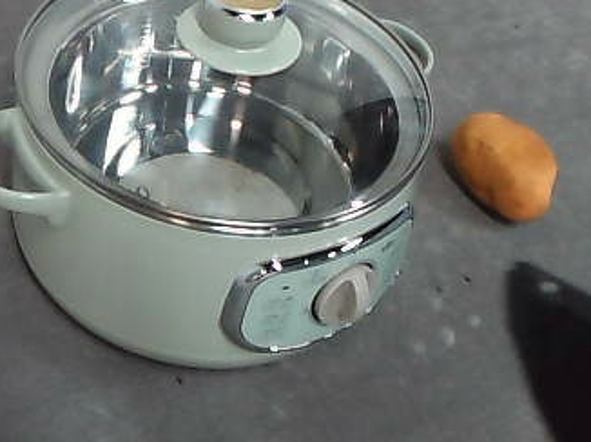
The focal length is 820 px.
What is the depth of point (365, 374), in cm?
49.8
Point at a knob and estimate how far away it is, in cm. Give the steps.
Position in the image: (343, 299)
Opposite edges: (323, 322), (374, 270)
Size in the image = √((374 - 323)² + (322 - 270)²) = 73 px
Actual size ≈ 3.8 cm
Distance = focal length × actual size / size in the image = 820 × 3.8 / 73 = 42.7 cm
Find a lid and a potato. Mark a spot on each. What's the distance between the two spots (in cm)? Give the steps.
Lid: pixel (222, 95), depth ≈ 57.6 cm
Potato: pixel (504, 162), depth ≈ 59.5 cm
Difference in the image plane ≈ 20.9 cm
Depth difference = 59.5 - 57.6 = 1.9 cm
Distance = √(difference in the image plane² + depth difference²) = √(20.9² + 1.9²) = 21.0 cm
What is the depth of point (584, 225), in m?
0.62
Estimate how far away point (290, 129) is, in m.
0.58
